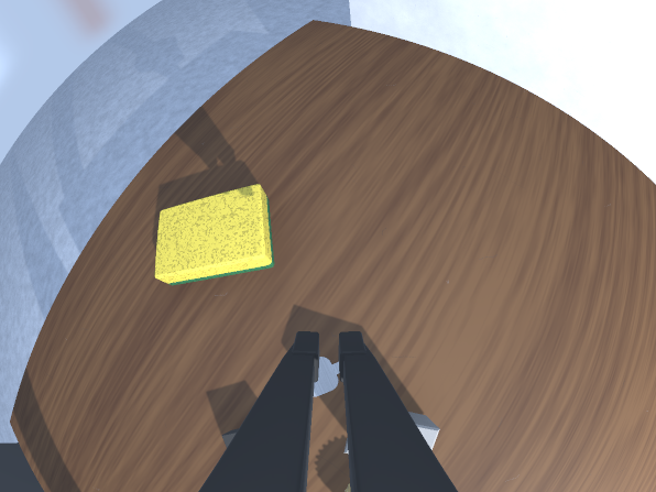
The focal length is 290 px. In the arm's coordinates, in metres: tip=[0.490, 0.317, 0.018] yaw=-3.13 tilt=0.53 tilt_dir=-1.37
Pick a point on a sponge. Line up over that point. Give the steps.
Sponge: at (215, 237)
Going straight down, the gripper lands at: (343, 348)
Offset right in the image ≈ -0.094 m
Offset up in the image ≈ 0.077 m
Image right, in the arm's axes = (cos(yaw), sin(yaw)) = (cos(-3.13), sin(-3.13)) = (-1.000, -0.012)
Image up, in the arm's axes = (-sin(yaw), cos(yaw)) = (0.012, -1.000)
Move = offset right · image right + offset up · image up = -0.094 · (-1.000, -0.012) + 0.077 · (0.012, -1.000) = (0.095, -0.076) m
New position = tip + move = (0.490, 0.317) + (0.095, -0.076) = (0.585, 0.241) m
Length of the move = √(0.095² + (-0.076)²) = 0.122 m
Lined up to begin with (within 0.02 m)? 0.122 ≥ 0.02, so no
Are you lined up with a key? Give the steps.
Key: at (326, 376)
Going straight down, the gripper lands at: (343, 348)
Offset right in the image ≈ -0.011 m
Offset up in the image ≈ -0.020 m
Image right, in the arm's axes = (cos(yaw), sin(yaw)) = (cos(-3.13), sin(-3.13)) = (-1.000, -0.012)
Image up, in the arm's axes = (-sin(yaw), cos(yaw)) = (0.012, -1.000)
Move = offset right · image right + offset up · image up = -0.011 · (-1.000, -0.012) + (-0.020) · (0.012, -1.000) = (0.011, 0.020) m
New position = tip + move = (0.490, 0.317) + (0.011, 0.020) = (0.501, 0.337) m
Length of the move = √(0.011² + 0.020²) = 0.023 m
Lined up (within 0.02 m)? 0.023 ≥ 0.02, so no
